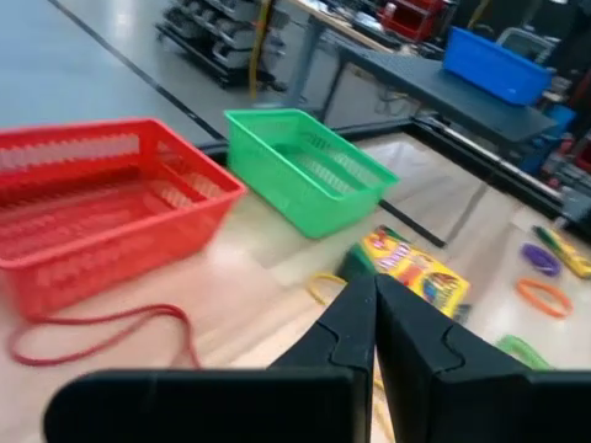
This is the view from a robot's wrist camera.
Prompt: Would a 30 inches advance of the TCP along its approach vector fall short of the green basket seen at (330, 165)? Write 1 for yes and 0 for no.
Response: 0

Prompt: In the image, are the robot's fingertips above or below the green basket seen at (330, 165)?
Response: below

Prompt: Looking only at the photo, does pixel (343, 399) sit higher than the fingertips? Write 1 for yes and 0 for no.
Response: 0

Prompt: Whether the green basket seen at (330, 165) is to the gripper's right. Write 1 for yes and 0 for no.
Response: 0

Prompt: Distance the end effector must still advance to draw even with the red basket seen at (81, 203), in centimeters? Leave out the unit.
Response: 18.1

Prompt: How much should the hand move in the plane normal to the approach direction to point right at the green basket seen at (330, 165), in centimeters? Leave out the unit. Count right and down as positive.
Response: [-2.0, 3.4]

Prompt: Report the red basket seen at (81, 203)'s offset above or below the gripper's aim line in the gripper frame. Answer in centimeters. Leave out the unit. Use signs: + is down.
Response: 2.9

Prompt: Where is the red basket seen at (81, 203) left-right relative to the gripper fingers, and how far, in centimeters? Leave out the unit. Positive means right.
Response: -19.9

